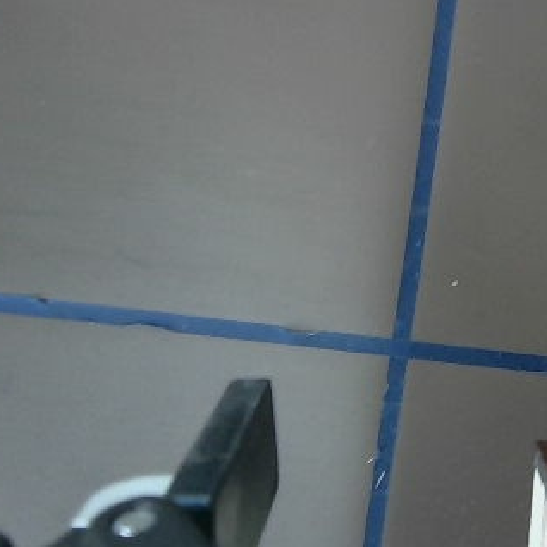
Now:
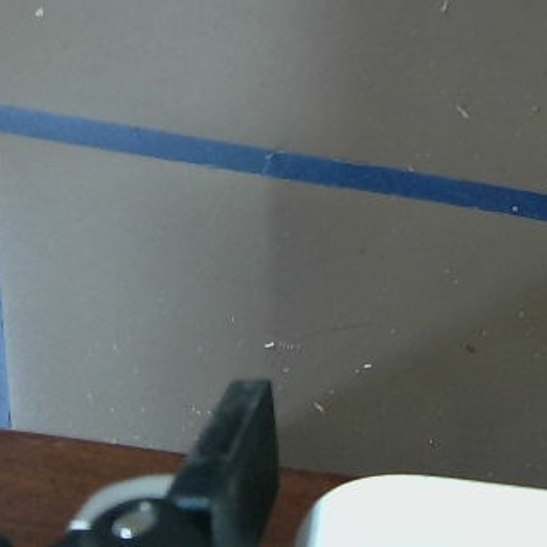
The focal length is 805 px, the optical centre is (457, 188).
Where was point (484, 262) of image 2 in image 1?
out of view
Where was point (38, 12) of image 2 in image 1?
[454, 283]
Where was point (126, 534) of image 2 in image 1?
on the gripper
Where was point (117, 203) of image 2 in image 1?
[483, 402]
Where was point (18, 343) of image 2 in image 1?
[397, 510]
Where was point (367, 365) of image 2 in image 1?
out of view
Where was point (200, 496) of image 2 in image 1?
on the gripper
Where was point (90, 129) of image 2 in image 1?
[473, 354]
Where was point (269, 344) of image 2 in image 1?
out of view
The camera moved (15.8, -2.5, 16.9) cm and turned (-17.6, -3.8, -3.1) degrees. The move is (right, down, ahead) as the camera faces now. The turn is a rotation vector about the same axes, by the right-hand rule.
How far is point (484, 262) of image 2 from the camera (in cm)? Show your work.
Match in image 1: out of view, so can't triangulate
Estimated depth: about 27.9 cm
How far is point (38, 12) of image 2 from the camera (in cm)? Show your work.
Match in image 1: (454, 283)
Lens distortion: small
With the camera's turn undone = (454, 283) rotated by (17.6, 3.8, 3.1) degrees = (510, 35)
Disparity in x = 510 - 38 = 472 px
Pixels from centre = 510 - 457 = 53 px
Depth = (focal length * move right - pixels from centre * move ahead) / disparity = (805 * 15.8 - 53 * 16.9) / 472 = (12719 - 895.7) / 472 = 11823.3 / 472 = 25.0 cm
